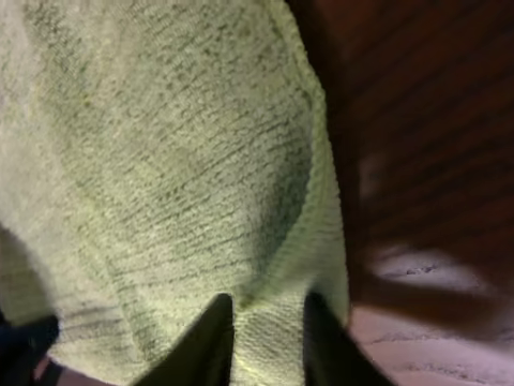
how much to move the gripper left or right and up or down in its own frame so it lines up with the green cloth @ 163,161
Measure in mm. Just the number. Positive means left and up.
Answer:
+34, +33
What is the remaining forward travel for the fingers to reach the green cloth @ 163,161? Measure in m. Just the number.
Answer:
0.034
